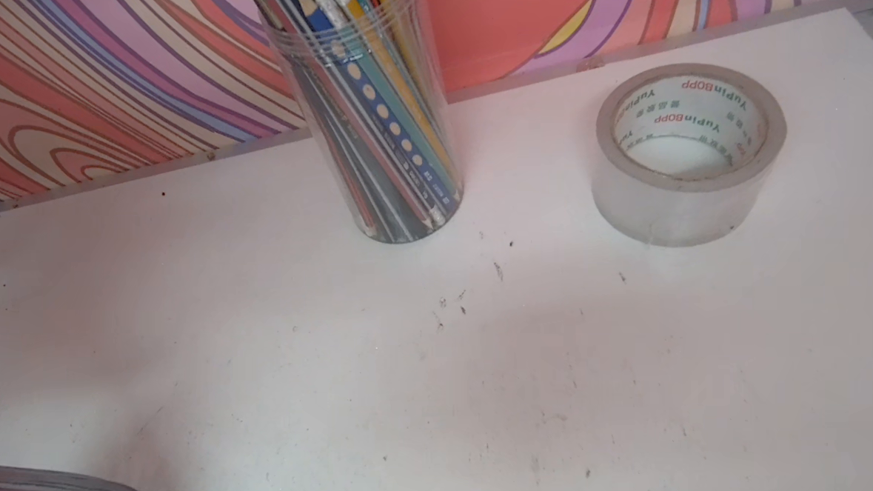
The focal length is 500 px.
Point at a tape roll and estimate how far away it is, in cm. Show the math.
Position in the image: (690, 123)
Opposite edges: (685, 245), (694, 64)
Size in the image = sqrt((694 - 685)^2 + (245 - 64)^2) = 181 px
Actual size ≈ 10.9 cm
Depth = focal length * actual size / size in the image = 500 * 10.9 / 181 = 30.1 cm
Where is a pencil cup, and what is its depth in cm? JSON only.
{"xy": [364, 70], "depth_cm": 25.0}
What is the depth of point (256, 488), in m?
0.289
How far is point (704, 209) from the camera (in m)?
0.276
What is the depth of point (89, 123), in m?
0.464
